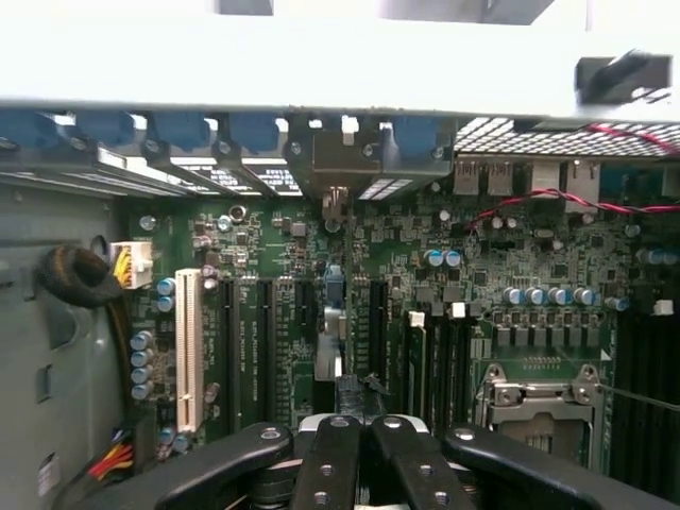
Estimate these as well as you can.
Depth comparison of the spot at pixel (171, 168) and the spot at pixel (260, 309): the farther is the spot at pixel (260, 309).
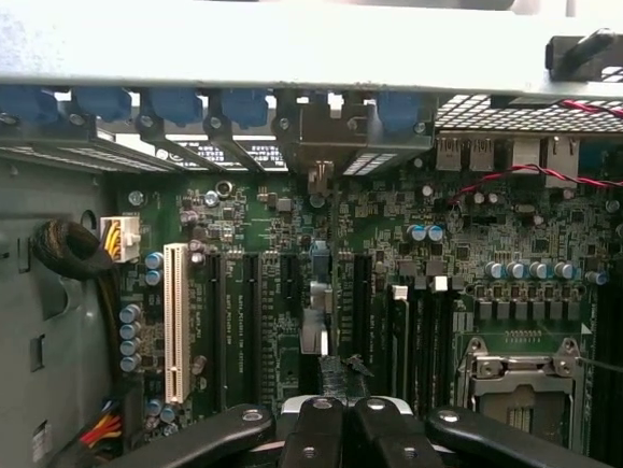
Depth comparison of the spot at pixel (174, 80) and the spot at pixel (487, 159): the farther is the spot at pixel (487, 159).
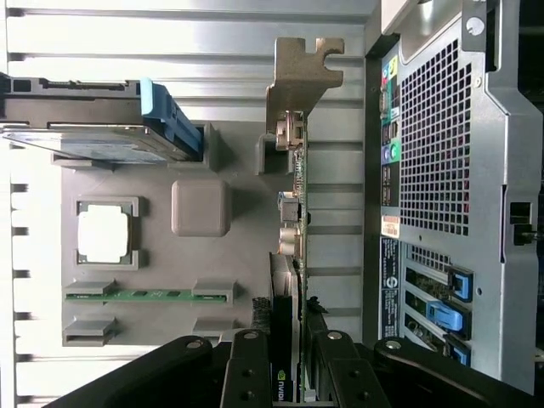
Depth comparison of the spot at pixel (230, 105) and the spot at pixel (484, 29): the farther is the spot at pixel (230, 105).
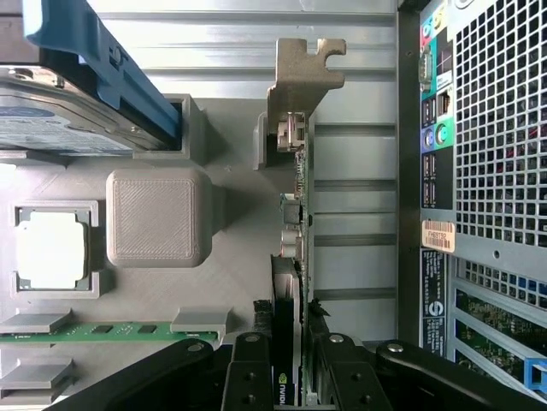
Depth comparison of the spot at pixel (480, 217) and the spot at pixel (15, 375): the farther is the spot at pixel (15, 375).
